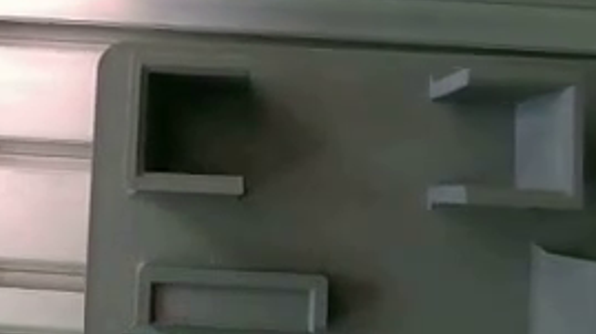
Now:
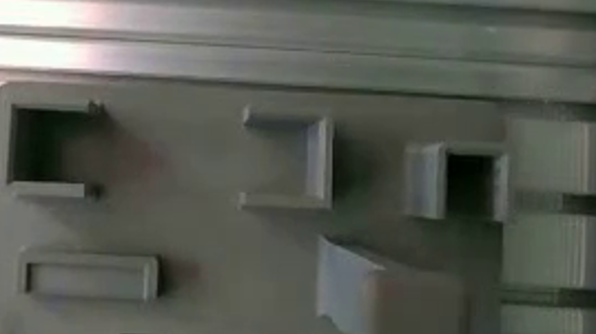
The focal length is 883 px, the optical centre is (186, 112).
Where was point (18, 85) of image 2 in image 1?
[137, 46]
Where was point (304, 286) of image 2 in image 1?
[514, 312]
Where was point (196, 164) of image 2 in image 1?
[369, 152]
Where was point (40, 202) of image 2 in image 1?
[164, 201]
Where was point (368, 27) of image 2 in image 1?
out of view
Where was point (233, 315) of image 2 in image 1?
out of view
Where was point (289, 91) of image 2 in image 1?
[485, 57]
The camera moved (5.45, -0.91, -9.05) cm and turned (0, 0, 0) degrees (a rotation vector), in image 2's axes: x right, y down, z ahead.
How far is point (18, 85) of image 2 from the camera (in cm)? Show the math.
Same point in image 1: (137, 46)
Lens distortion: small
Without the rotation = (137, 46) rotated by (0, 0, 0) degrees = (137, 46)
Disparity in x = 137 - 18 = 119 px
Pixels from centre = 137 - 186 = -49 px
Depth = (focal length * move right - pixels from centre * move ahead) / disparity = (883 * 5.45 - (-49) * (-9.05)) / 119 = (4812.35 - 443.45) / 119 = 4368.9 / 119 = 36.7 cm
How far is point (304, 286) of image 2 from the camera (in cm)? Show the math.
Same point in image 1: (514, 312)
Lens distortion: small
Without the rotation = (514, 312) rotated by (0, 0, 0) degrees = (514, 312)
Disparity in x = 514 - 304 = 210 px
Pixels from centre = 514 - 186 = 328 px
Depth = (focal length * move right - pixels from centre * move ahead) / disparity = (883 * 5.45 - 328 * (-9.05)) / 210 = (4812.35 - (-2968.4)) / 210 = 7780.75 / 210 = 37.1 cm
